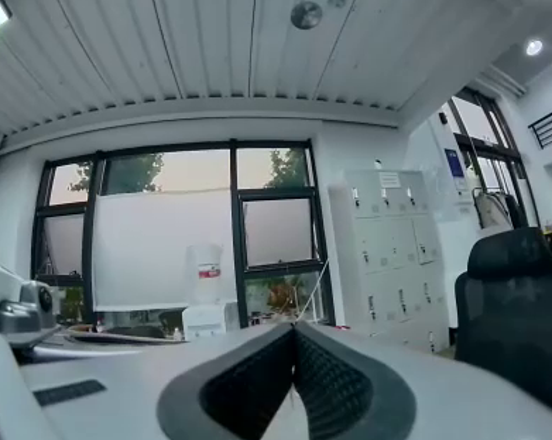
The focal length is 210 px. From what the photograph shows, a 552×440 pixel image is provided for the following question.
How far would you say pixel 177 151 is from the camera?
7.821 feet

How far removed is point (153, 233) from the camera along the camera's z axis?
2155mm

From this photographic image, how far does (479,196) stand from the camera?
235.8cm

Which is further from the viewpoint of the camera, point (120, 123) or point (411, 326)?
point (120, 123)

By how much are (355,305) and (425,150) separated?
234.0 cm

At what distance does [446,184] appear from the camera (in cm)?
232.9

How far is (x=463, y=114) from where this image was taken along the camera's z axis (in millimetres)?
3206

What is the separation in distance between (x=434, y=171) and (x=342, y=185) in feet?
5.360

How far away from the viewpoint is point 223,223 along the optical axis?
2243 mm

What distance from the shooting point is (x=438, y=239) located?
165.3 centimetres

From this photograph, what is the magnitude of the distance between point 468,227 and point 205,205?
9.164 ft

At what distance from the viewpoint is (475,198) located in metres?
2.416

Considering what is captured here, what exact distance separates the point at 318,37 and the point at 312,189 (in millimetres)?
1529

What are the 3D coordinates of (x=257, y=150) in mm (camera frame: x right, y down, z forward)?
(-229, -842, 2512)

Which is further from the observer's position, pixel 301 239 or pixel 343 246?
pixel 301 239

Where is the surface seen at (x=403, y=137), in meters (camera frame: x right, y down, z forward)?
(1.672, -1.116, 2.441)

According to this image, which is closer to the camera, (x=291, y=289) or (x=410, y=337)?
(x=410, y=337)
